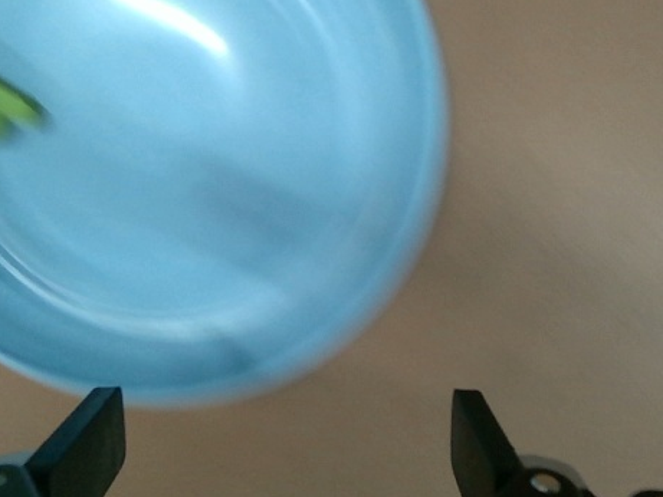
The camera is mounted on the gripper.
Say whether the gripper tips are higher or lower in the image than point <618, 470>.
In the image, the gripper tips appear higher than point <618, 470>.
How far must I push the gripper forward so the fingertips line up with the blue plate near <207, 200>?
The blue plate near <207, 200> is 51 millimetres ahead.
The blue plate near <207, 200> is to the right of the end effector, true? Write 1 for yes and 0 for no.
0
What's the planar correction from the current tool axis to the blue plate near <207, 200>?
Shift 33 millimetres to the left and 62 millimetres up.
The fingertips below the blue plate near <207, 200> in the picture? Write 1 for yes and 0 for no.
1.
